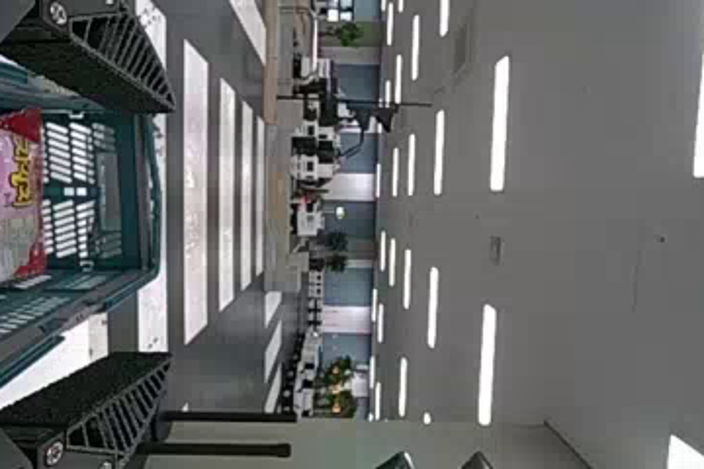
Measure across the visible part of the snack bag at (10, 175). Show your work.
True span ~ 16.3 cm
Edges: (10, 116), (12, 278)
Apparent span = sqrt((12 - 10)**2 + (278 - 116)**2) = 162 px
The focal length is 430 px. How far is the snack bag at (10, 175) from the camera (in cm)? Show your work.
Distance from the camera = focal length * true span / apparent span = 430 * 16.3 / 162 = 43.3 cm
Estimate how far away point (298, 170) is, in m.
9.105
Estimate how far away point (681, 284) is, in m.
1.914
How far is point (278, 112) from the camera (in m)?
6.558
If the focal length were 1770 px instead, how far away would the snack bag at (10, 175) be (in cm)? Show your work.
Distance from the camera = focal length * true span / apparent span = 1770 * 16.3 / 162 = 178.1 cm
